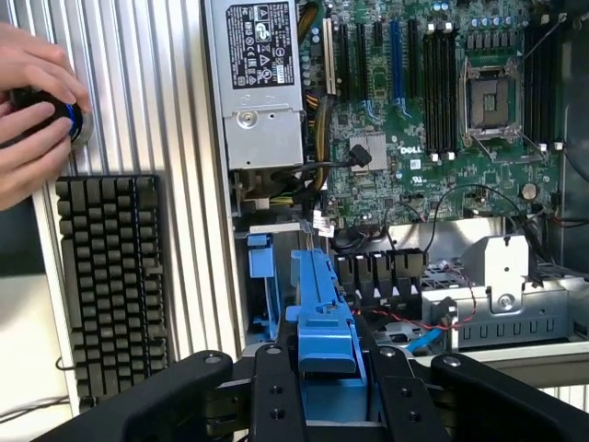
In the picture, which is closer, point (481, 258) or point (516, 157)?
point (481, 258)

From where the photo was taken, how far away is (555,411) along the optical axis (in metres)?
0.08

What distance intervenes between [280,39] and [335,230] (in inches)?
9.72

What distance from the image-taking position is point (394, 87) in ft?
1.44

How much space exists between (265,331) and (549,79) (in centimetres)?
45.8

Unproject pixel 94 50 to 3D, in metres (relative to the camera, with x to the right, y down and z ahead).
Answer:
(-0.252, -0.220, 0.452)

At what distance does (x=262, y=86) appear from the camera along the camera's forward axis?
11.67 inches

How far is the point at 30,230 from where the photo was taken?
1.722ft

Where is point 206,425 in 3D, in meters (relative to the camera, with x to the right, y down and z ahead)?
(-0.024, 0.056, 0.100)

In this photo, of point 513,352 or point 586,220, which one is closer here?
point 513,352

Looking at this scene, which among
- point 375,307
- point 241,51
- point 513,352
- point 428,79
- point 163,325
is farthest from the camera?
point 163,325

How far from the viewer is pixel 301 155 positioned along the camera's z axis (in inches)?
12.07

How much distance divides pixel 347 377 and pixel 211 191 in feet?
1.30

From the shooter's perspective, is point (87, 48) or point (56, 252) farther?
point (56, 252)

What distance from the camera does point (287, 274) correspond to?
466 mm

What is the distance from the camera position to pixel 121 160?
1.541ft

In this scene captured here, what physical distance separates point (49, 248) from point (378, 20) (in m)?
0.52

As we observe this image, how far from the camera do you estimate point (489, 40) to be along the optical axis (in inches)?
17.01

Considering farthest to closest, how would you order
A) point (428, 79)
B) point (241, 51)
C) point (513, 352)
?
1. point (428, 79)
2. point (513, 352)
3. point (241, 51)

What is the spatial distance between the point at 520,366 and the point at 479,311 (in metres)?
0.07

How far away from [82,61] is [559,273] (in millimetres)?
636

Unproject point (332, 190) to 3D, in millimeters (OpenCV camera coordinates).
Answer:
(49, -44, 461)

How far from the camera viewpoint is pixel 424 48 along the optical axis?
43.4 centimetres
